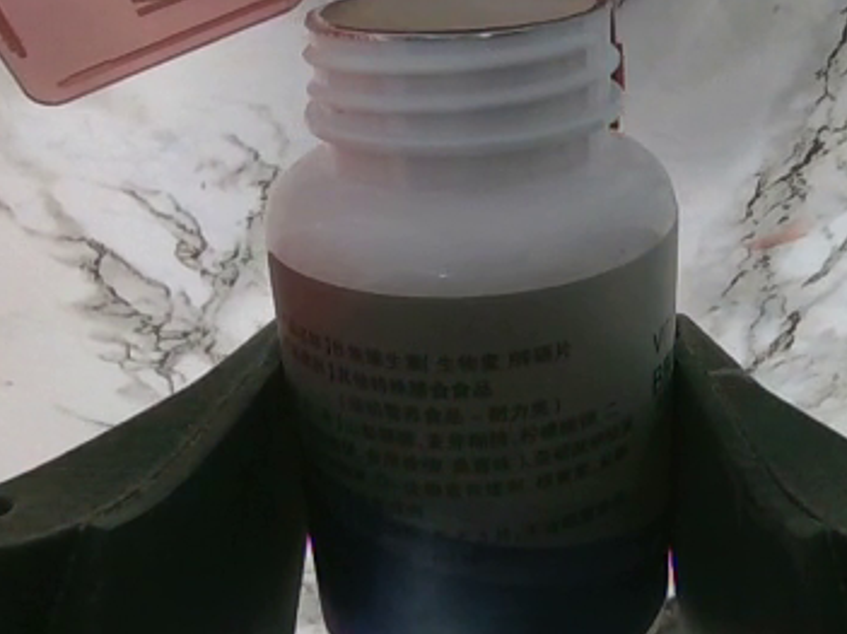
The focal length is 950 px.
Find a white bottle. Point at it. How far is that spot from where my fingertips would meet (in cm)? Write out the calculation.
Where the fingertips would meet: at (494, 321), depth ~ 14.9 cm
White bottle: at (476, 239), depth ~ 9.5 cm
Forward = object depth - fingertip depth = 9.5 - 14.9 = -5.4 cm
Right of the fingertips ~ 0.1 cm
Down from the fingertips ~ -1.5 cm
Total distance = sqrt(forward**2 + right**2 + down**2) = sqrt((-5.4)**2 + 0.1**2 + (-1.5)**2) = 5.6 cm
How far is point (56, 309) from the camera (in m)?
0.236
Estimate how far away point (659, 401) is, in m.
0.112
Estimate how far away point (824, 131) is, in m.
0.172
